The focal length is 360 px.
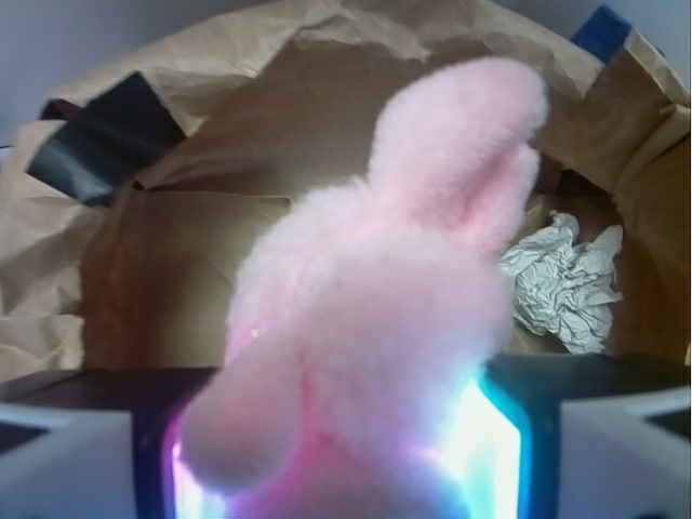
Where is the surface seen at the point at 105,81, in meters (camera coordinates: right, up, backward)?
(-0.061, 0.049, -0.090)

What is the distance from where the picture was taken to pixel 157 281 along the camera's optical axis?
18.6 centimetres

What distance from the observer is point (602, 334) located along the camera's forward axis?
0.152m

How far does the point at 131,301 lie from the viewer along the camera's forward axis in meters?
0.182

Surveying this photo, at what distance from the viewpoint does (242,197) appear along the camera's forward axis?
0.611 feet

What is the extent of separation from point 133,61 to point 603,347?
0.209m

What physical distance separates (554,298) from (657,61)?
0.104 metres

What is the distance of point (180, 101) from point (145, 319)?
0.409 feet

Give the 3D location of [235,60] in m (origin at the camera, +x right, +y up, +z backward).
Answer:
(-0.028, 0.060, -0.101)

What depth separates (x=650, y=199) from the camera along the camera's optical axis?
13.2cm

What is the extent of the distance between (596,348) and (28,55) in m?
0.357

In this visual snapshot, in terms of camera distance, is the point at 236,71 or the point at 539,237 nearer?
the point at 236,71

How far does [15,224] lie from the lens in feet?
0.271

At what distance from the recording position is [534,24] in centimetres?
10.4

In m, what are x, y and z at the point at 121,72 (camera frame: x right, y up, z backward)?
(-0.056, 0.052, -0.091)

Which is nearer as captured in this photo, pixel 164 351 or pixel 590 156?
pixel 590 156

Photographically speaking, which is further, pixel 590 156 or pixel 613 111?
pixel 590 156

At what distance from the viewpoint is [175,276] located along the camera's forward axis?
186 millimetres

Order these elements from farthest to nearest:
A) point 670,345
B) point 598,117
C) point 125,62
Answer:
point 670,345 → point 598,117 → point 125,62

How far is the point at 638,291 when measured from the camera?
0.162 metres

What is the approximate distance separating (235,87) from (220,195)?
9.1 centimetres

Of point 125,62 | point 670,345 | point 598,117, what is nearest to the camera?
point 125,62

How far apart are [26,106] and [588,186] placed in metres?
0.335
